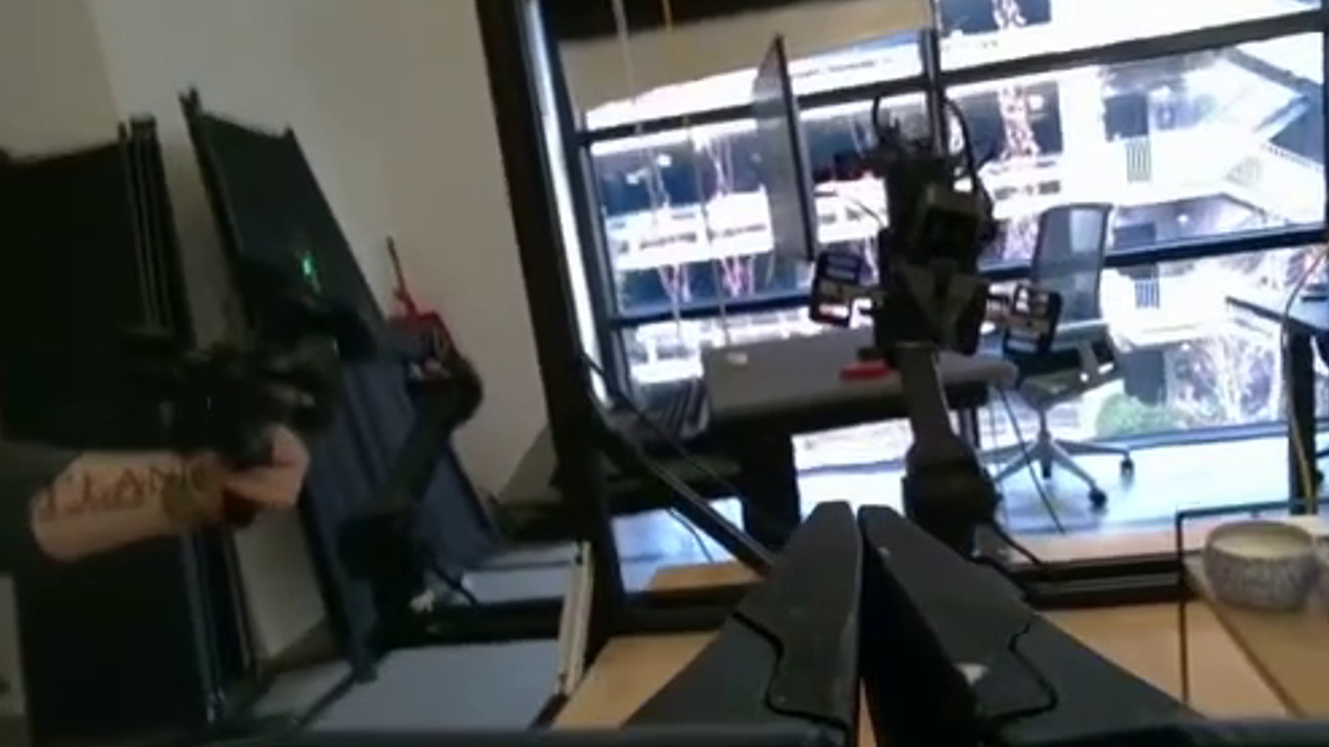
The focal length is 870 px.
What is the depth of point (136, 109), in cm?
294.6
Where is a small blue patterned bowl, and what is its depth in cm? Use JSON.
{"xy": [1262, 570], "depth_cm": 51.7}
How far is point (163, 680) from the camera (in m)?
2.676
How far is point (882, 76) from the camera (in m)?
3.719
